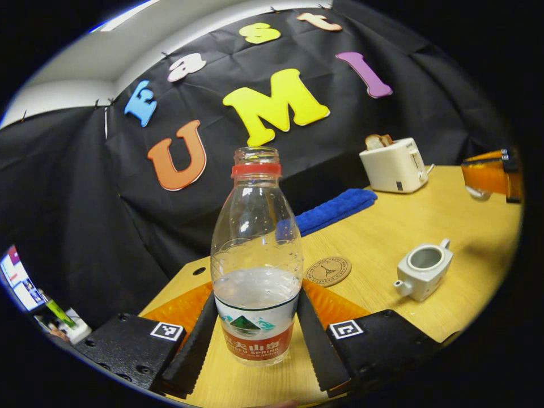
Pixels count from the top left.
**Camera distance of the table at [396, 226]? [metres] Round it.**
0.31 metres.

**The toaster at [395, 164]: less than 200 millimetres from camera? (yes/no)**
No.

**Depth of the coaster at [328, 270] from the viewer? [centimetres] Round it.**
29 centimetres.

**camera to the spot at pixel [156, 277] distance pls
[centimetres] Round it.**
65 centimetres.

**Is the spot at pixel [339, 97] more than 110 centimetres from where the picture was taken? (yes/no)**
No.

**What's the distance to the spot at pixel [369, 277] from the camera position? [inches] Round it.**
9 inches.

